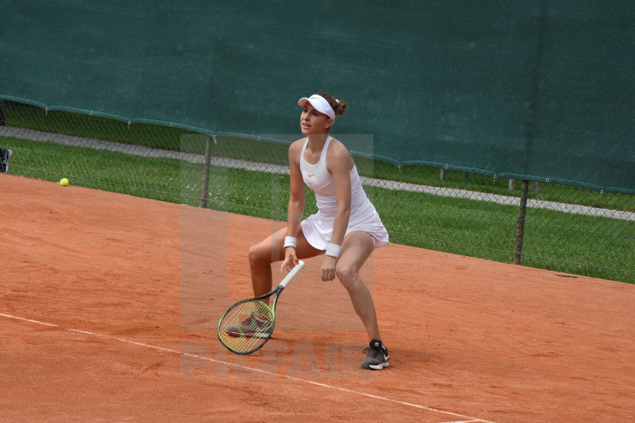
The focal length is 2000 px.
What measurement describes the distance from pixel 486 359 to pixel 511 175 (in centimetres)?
669

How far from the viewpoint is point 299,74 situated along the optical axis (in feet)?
64.7

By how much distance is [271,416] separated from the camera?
8.67 meters

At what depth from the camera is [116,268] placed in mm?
14909

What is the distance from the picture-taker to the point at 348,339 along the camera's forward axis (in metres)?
11.9

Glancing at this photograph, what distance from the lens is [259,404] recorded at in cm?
898

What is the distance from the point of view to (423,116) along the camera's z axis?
18.6 meters

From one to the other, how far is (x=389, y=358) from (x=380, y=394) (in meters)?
1.37

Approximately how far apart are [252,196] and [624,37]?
261 inches

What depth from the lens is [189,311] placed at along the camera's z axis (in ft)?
41.5

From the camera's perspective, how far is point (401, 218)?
21913 millimetres

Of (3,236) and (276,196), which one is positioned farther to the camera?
(276,196)

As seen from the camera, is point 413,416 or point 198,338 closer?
point 413,416

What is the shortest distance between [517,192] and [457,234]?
4717 mm

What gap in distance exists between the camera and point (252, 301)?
36.8 feet

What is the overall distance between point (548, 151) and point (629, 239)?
344 cm

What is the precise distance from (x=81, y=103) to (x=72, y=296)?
9543mm

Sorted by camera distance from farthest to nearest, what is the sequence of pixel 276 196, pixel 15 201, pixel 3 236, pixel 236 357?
pixel 276 196, pixel 15 201, pixel 3 236, pixel 236 357

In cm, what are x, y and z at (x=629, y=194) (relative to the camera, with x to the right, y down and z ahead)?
(262, -14, 1684)

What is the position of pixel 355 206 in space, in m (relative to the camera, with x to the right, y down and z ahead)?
(0.21, -0.03, 11.23)

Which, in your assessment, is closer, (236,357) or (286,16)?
(236,357)

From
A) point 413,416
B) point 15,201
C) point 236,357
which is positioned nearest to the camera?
point 413,416

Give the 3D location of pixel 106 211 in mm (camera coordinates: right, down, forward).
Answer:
(-2075, 0, 19697)
